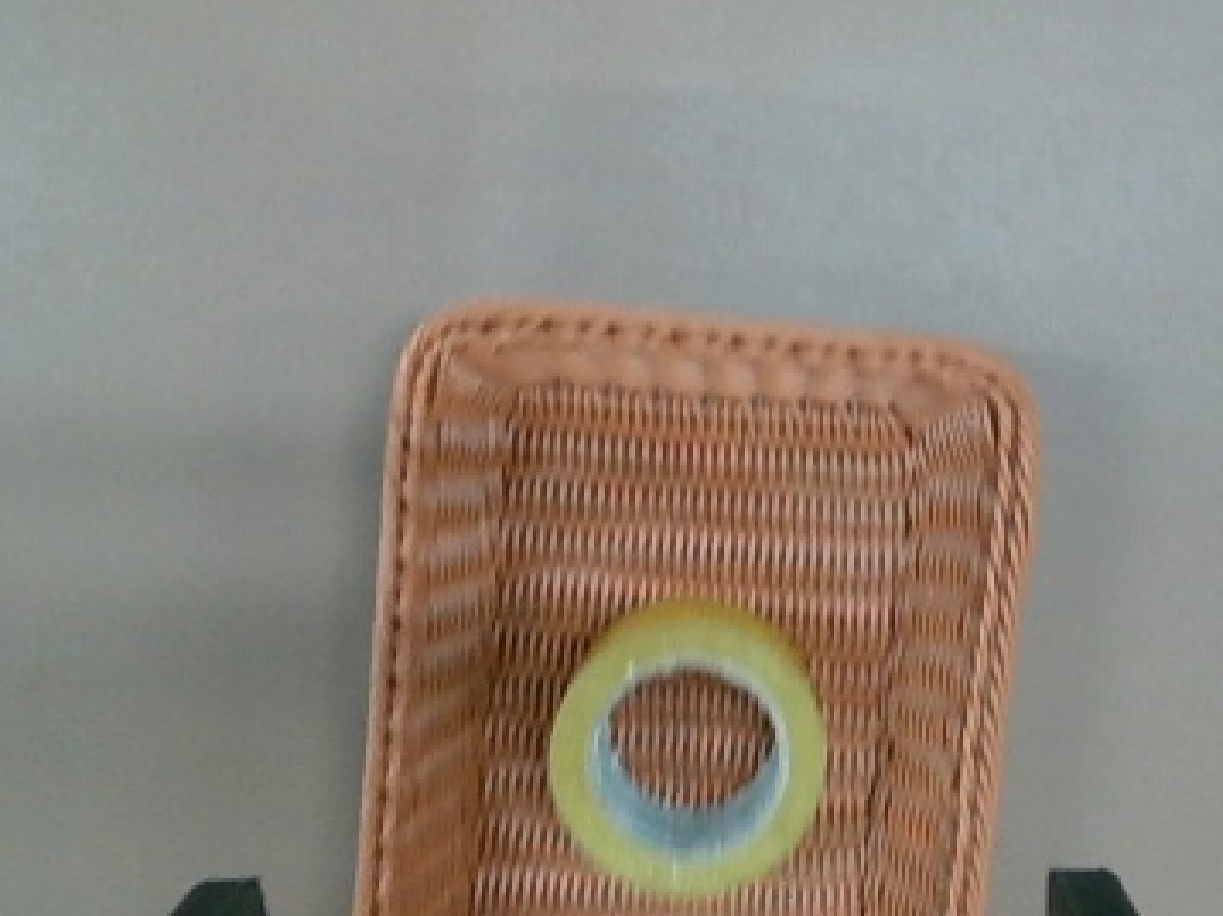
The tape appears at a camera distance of 21in.
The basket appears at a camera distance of 21in.
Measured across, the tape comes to 4in.
